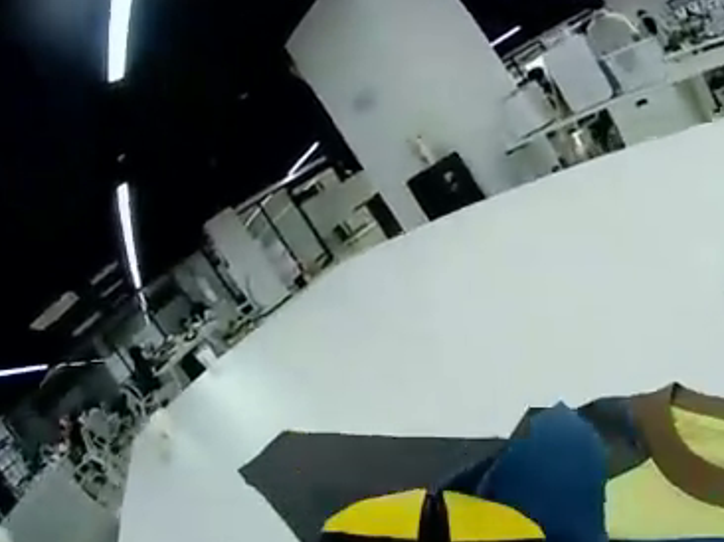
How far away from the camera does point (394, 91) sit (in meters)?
2.697

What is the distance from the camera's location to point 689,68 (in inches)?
58.69

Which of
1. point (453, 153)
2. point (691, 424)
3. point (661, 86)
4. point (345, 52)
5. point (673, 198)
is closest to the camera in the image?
point (691, 424)

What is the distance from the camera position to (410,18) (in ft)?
8.442

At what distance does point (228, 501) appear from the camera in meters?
0.414

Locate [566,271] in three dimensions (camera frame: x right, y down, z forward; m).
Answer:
(0.228, -0.001, 0.427)

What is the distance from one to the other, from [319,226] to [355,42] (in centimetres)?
340.7

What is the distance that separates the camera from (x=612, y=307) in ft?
1.015

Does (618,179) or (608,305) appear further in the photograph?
(618,179)

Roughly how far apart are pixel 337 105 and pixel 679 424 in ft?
10.830

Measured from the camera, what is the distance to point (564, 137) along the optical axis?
9.530 feet

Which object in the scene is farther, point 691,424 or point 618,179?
point 618,179

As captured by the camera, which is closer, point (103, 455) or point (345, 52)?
point (345, 52)

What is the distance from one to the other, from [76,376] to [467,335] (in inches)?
242.45

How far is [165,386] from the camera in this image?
483.3 cm

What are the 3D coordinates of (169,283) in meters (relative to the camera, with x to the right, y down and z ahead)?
(-2.843, 0.147, 5.660)

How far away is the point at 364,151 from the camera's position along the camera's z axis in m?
3.136

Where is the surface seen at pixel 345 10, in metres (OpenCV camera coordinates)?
(-0.192, -1.876, 2.595)

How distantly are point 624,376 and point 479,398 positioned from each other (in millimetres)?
124

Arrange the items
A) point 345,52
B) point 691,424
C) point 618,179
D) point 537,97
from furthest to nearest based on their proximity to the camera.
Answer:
point 345,52
point 537,97
point 618,179
point 691,424

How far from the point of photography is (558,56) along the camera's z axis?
72.75 inches

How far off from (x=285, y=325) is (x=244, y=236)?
4861mm

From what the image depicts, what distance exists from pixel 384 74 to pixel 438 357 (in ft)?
8.790
